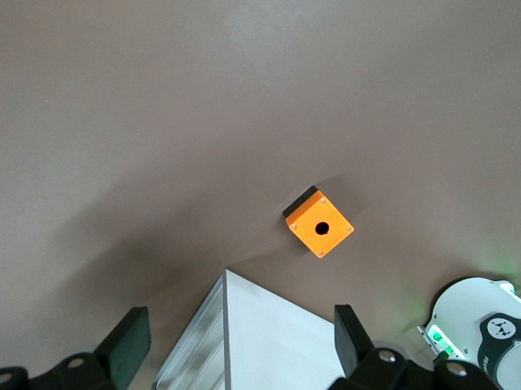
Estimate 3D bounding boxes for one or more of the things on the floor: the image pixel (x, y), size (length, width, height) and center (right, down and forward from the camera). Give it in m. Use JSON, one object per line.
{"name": "orange cube", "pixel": [313, 218], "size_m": [0.083, 0.071, 0.061], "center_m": [0.087, 0.038, 0.501]}

